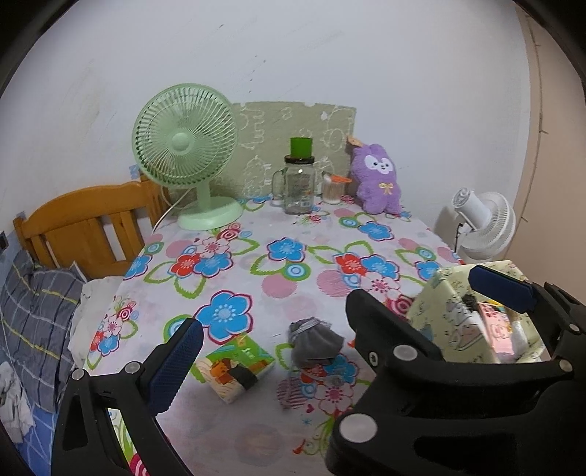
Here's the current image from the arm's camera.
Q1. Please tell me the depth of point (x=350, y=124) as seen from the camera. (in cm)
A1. Approximately 56.8 cm.

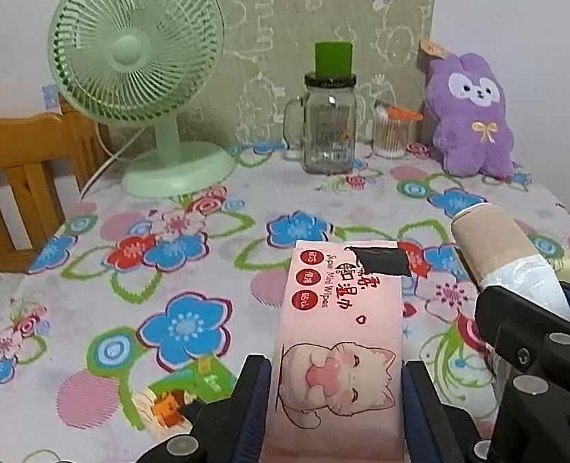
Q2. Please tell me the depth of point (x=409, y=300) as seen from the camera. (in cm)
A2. Approximately 36.4 cm.

